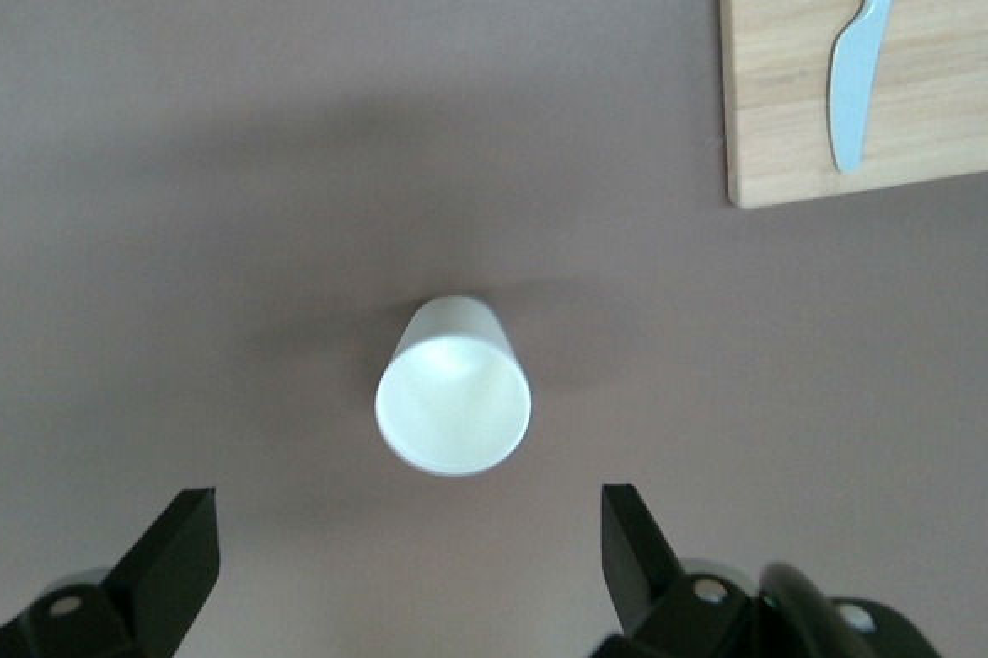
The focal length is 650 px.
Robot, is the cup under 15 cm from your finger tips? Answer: no
